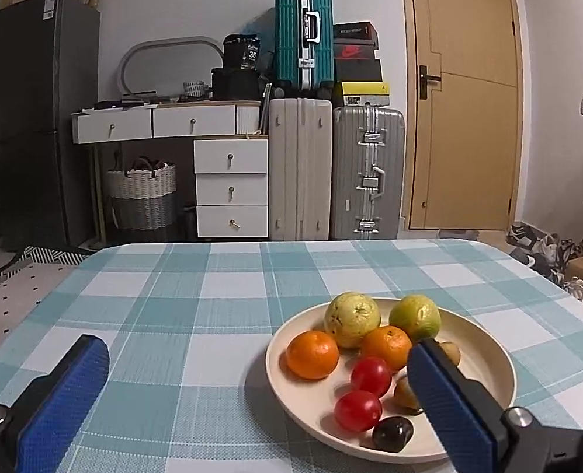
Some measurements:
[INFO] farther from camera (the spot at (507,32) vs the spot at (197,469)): The spot at (507,32).
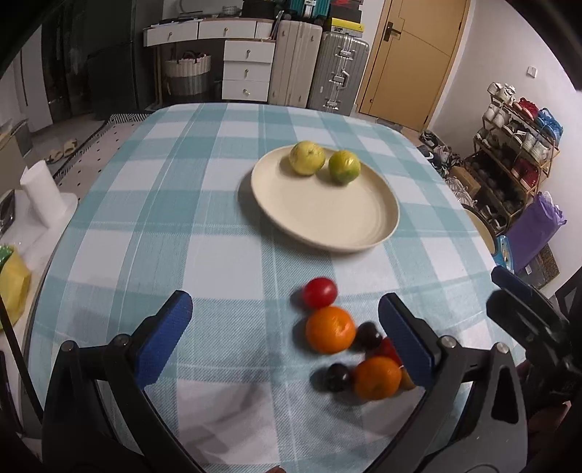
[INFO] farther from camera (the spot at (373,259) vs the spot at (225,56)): The spot at (225,56).
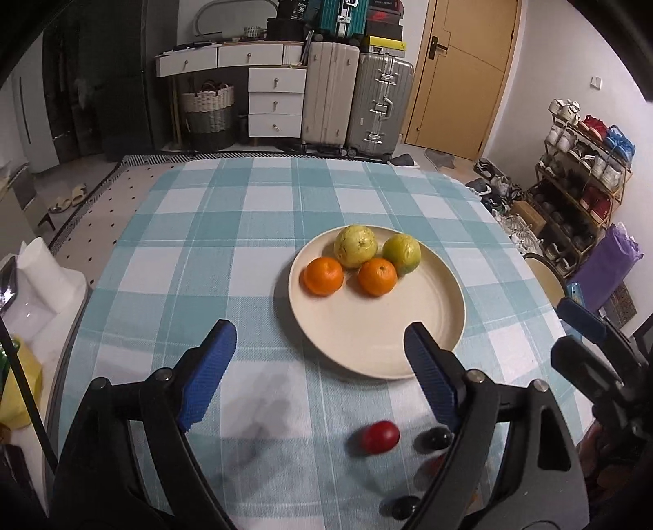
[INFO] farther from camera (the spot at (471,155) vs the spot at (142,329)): The spot at (471,155).
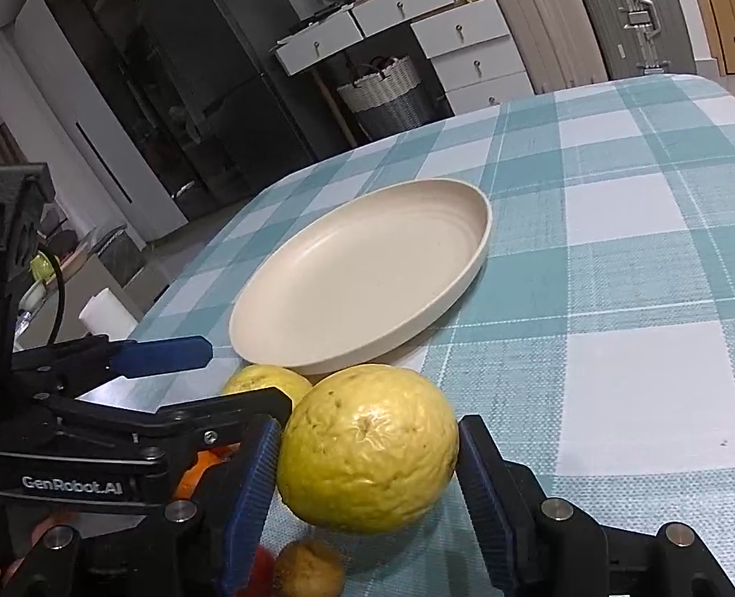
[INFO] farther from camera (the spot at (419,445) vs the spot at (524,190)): The spot at (524,190).
